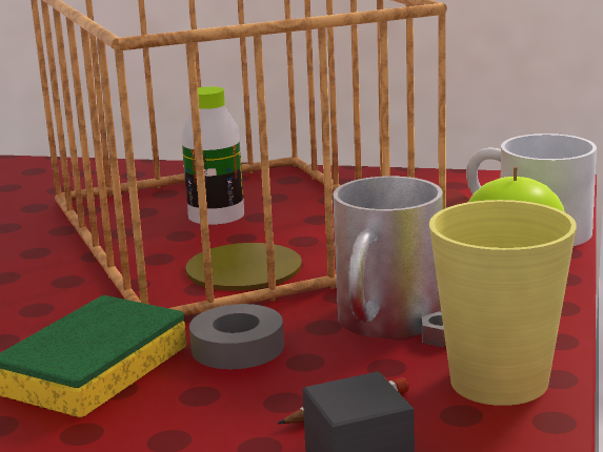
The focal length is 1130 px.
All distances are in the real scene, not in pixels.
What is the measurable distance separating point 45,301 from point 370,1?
548mm

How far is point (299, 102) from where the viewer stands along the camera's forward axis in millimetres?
1302

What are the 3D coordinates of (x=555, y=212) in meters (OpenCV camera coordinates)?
(0.157, -0.008, 0.698)

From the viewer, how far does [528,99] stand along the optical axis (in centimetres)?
123.7

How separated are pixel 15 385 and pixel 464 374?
0.28 m

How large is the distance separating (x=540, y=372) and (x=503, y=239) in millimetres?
91

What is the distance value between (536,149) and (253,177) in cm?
30.6

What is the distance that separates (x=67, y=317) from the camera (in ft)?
2.55

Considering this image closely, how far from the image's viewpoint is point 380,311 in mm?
778

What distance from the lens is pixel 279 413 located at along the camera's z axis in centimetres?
69.3

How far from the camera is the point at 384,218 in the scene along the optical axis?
29.69 inches

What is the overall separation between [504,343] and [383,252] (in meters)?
0.13

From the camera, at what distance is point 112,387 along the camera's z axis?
2.357ft

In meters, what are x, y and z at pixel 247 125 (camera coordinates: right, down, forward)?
(-0.054, -0.101, 1.144)

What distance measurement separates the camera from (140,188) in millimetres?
1120

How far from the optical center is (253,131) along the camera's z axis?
1.33 metres

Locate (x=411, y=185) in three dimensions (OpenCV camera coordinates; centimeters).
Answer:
(8.0, -2.9, 81.6)

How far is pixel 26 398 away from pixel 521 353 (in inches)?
12.13
